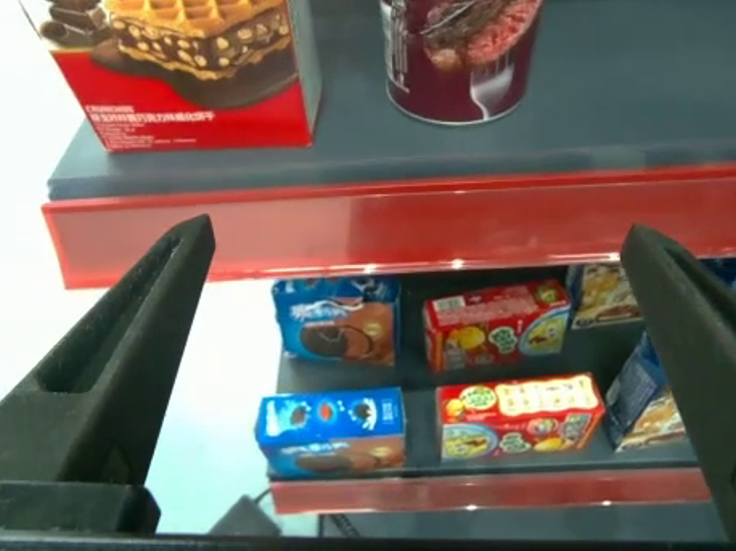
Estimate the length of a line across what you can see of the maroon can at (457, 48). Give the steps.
Physical size ≈ 6.2 cm
Edges: (386, 48), (531, 48)
Size in the image = 531 - 386 = 145 px
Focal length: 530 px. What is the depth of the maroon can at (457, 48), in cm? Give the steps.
Distance from the camera = focal length · physical size / size in the image = 530 · 6.2 / 145 = 22.7 cm
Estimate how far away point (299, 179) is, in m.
0.23
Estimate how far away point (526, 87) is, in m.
0.25
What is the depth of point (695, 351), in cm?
9.7
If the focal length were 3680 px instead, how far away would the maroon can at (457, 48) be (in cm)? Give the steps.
Distance from the camera = focal length · physical size / size in the image = 3680 · 6.2 / 145 = 157.4 cm
